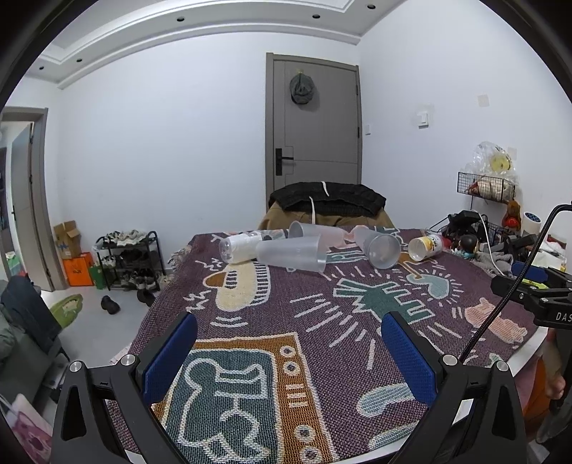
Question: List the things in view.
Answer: There is a patterned cloth on a table, clear plastic containers, a grey door with a cap on it, a shoe rack, cardboard and orange boxes, a black wire basket, a dark jacket and a gripper with blue pads.

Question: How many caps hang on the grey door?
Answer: One cap hangs on the grey door.

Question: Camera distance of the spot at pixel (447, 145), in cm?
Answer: Depth: 88.0 cm.

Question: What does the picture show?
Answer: A gripper with blue pads reaches over a table covered with a patterned cloth, with several clear plastic containers on it, in a white-walled room.

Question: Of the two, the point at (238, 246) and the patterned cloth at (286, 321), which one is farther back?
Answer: That's the point at (238, 246).

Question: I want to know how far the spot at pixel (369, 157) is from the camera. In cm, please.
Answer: That's 173.6 cm.

